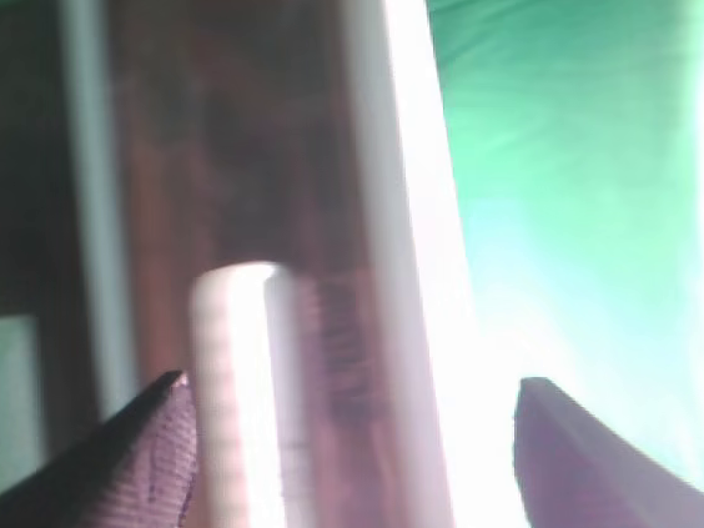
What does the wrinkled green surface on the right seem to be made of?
fabric or thin plastic sheet

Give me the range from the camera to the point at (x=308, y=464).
7.2in

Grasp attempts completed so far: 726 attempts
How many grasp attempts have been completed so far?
726 attempts

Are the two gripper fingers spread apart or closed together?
spread apart

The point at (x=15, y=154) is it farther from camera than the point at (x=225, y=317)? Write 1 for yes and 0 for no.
1

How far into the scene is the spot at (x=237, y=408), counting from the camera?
6.7in

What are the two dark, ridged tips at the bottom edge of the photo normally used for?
gripping objects

